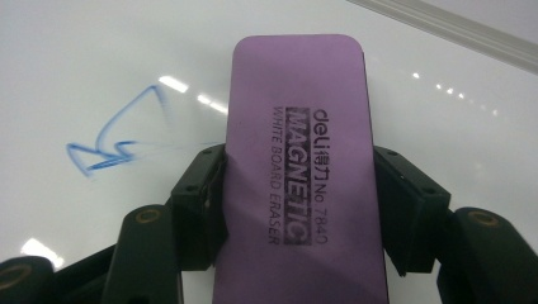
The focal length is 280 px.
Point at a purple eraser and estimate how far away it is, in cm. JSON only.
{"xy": [300, 256], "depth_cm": 7.4}
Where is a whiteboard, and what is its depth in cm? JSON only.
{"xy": [105, 134], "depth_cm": 12.4}
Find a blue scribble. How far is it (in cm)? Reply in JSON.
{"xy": [118, 156], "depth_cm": 12.1}
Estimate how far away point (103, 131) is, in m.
0.125
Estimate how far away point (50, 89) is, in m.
0.131
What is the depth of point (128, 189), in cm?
11.7
